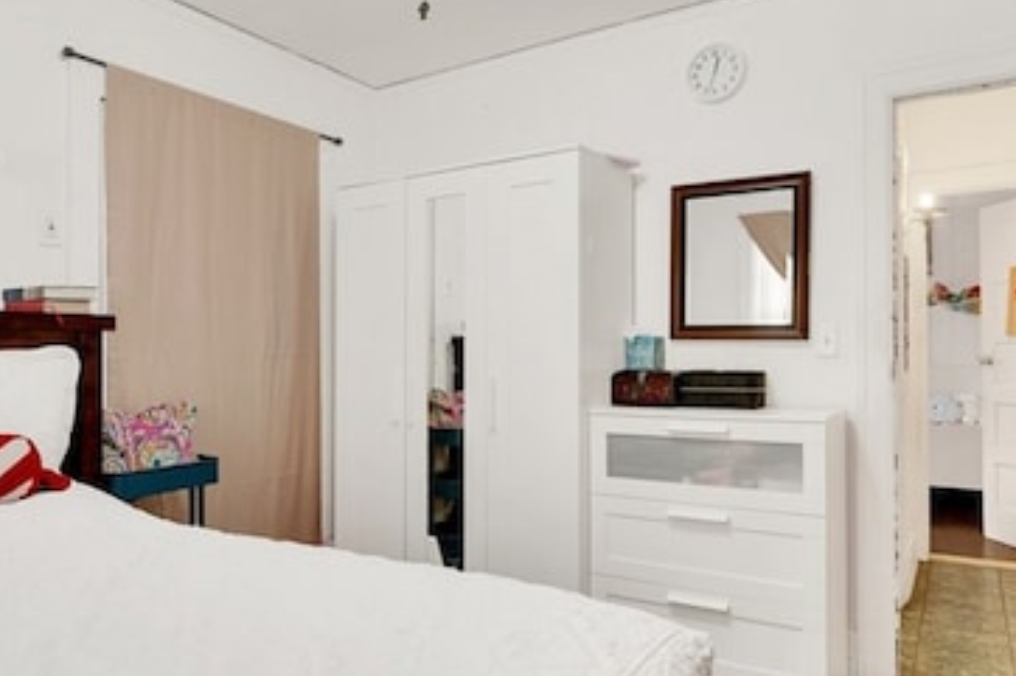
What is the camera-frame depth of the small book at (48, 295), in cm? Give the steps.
Edges: (0, 296), (96, 296)
True size across the line of sight ≈ 29.5 cm
Apparent size = 96 - 0 = 96 px
Focal length ≈ 830 px
Distance = focal length × true size / apparent size = 830 × 29.5 / 96 = 255.1 cm
